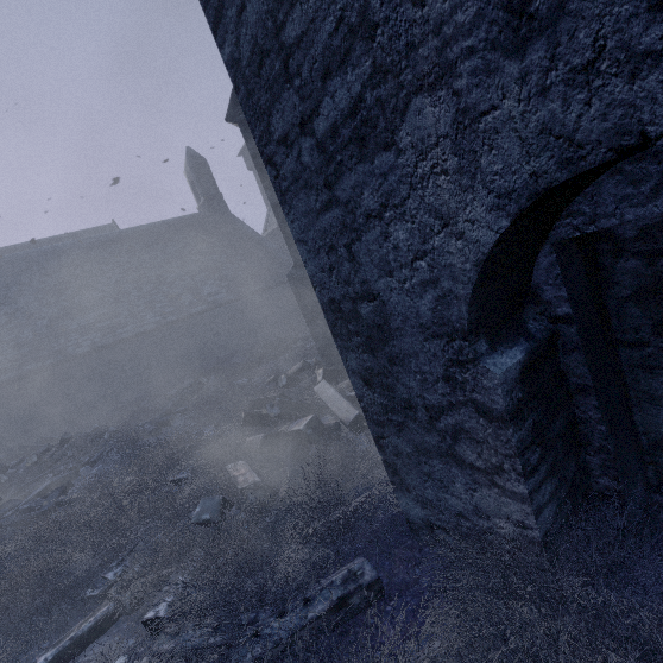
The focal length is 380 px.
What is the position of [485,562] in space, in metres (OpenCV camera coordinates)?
(0.82, 1.24, 1.97)

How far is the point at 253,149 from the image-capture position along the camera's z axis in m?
5.98

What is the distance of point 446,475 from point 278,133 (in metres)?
2.14

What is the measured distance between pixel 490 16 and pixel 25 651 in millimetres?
4985

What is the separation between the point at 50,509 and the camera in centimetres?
614

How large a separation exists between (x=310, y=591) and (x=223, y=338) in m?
17.6

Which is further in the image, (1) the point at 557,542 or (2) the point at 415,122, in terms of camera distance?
(1) the point at 557,542

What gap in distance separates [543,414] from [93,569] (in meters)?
4.24

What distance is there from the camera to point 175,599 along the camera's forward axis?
255cm

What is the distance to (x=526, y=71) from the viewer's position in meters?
1.10

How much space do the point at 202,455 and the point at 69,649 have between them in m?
2.46

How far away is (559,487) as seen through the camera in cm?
182

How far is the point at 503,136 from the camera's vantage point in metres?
1.22

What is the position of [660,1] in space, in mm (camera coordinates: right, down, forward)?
(734, -734, 852)

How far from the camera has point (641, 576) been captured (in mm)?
1574

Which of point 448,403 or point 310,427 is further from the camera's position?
point 310,427

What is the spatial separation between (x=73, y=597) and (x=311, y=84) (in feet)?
14.9

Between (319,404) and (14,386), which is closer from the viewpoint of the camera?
(319,404)

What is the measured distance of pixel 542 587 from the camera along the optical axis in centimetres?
170

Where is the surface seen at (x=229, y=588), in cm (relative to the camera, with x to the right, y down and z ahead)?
(-64, 163, 237)

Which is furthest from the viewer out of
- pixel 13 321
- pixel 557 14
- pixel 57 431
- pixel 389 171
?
pixel 13 321

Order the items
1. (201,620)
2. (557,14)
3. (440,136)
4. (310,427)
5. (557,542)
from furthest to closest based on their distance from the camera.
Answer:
(310,427), (201,620), (557,542), (440,136), (557,14)

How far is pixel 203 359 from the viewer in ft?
60.5
